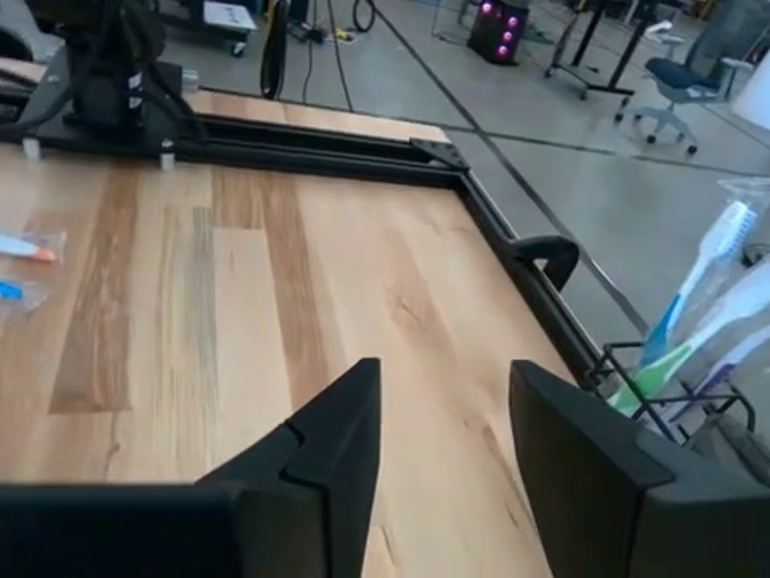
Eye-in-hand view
The axial distance from the jaws to the toothbrush at (761, 286) is 11 cm.
The toothbrush at (761, 286) lies to the gripper's right.
